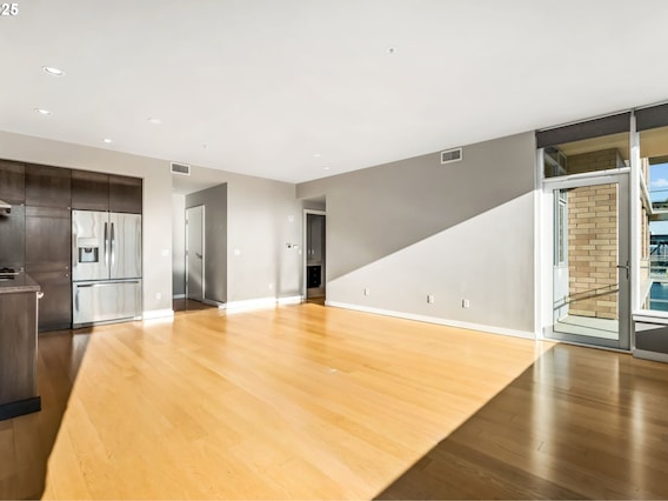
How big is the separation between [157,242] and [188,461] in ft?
16.6

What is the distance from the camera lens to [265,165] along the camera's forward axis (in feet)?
22.3

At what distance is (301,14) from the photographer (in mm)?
2476

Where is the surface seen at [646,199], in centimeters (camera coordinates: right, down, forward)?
(379, -62, 414)

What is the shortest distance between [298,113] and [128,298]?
4.33 meters

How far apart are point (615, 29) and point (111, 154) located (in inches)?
263

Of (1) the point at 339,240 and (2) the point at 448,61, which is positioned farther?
(1) the point at 339,240

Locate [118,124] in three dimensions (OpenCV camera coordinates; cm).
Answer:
(-284, -167, 463)

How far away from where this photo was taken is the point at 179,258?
29.3ft

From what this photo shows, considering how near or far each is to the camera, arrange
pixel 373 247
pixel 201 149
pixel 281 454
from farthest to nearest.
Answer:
pixel 373 247, pixel 201 149, pixel 281 454

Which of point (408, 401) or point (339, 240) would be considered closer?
point (408, 401)

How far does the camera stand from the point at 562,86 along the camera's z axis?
3.48 metres

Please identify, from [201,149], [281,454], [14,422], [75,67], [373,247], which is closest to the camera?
[281,454]

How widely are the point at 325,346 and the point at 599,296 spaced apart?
11.8 feet

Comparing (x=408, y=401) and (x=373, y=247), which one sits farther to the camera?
(x=373, y=247)

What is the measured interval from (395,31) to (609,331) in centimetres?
433

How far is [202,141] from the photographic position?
17.6 feet

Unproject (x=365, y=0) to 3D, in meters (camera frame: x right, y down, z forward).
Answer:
(0.21, -1.68, 2.32)

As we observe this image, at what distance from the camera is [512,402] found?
282cm

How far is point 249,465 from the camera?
2024 millimetres

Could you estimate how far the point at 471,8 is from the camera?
93.7 inches

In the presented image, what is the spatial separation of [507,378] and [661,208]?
2921 mm

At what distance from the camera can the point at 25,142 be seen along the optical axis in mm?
5123
